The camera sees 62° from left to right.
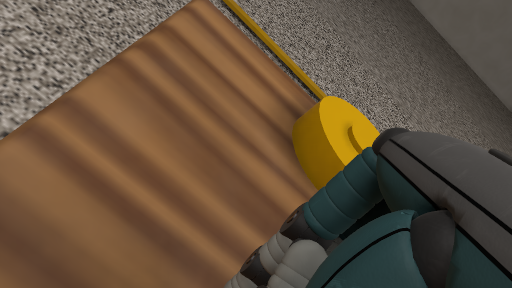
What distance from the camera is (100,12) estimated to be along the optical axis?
1578 millimetres

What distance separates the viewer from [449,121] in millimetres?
4226

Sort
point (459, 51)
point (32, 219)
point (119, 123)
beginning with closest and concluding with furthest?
point (32, 219)
point (119, 123)
point (459, 51)

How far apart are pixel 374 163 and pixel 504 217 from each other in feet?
0.18

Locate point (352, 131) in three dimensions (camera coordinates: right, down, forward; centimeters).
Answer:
(6.2, -0.8, 27.2)

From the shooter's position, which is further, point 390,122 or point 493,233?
point 390,122

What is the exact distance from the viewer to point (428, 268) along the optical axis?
71mm

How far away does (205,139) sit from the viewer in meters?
0.22

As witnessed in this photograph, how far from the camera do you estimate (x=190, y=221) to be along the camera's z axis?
0.18 m

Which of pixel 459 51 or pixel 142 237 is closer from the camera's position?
pixel 142 237

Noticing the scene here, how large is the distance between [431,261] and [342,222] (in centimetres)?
5.5

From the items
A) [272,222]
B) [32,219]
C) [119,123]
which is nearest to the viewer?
[32,219]

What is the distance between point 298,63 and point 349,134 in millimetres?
2322

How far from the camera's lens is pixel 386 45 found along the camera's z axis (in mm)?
4265

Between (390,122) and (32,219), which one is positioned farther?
(390,122)

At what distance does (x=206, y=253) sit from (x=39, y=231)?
0.216ft

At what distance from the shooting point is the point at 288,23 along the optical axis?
110.21 inches

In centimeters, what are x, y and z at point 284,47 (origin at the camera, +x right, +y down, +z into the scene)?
(17.1, -57.9, 253.2)

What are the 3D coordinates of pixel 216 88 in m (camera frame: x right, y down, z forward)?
(-0.023, -0.033, 0.250)

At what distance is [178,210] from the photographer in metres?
0.18

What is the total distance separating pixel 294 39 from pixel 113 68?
2607mm

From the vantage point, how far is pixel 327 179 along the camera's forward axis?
25.5 cm
